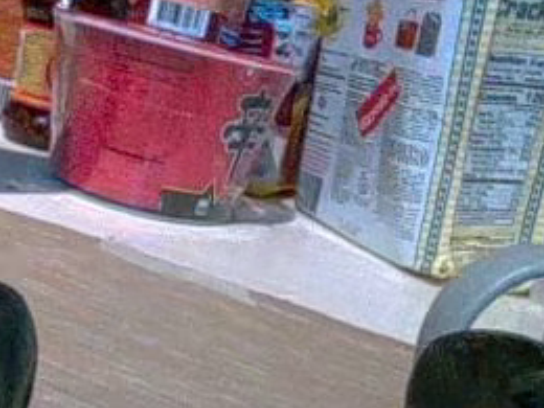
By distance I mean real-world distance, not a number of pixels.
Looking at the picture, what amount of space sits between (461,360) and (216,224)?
13.81 inches

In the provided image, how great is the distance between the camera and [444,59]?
41.8 centimetres

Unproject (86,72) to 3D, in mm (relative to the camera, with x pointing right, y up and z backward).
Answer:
(-91, 64, -410)

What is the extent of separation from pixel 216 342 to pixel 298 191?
278mm

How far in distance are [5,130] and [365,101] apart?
0.223m

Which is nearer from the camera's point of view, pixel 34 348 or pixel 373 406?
pixel 34 348

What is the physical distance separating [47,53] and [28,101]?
3.2cm

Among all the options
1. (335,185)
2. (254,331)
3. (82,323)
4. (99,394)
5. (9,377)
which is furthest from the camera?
(335,185)

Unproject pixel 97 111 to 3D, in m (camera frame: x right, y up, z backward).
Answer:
(-0.086, 0.045, -0.410)

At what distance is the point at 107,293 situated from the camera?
280 mm

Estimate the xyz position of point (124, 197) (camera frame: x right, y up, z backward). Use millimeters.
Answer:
(-74, 3, -414)

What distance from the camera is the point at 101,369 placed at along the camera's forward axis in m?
0.221

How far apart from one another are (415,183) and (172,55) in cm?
13.6

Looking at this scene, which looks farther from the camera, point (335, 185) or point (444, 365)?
point (335, 185)

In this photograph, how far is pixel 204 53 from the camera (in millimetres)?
393

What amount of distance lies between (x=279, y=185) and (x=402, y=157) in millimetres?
128

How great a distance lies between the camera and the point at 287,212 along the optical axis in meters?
0.529

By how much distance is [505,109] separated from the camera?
1.415ft

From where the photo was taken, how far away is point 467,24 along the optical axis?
41.2 centimetres

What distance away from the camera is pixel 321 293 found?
36.2cm

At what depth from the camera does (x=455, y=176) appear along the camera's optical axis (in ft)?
1.406

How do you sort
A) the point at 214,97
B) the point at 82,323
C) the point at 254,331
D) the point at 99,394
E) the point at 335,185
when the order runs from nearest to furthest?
the point at 99,394, the point at 82,323, the point at 254,331, the point at 214,97, the point at 335,185

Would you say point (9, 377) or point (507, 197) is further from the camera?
point (507, 197)
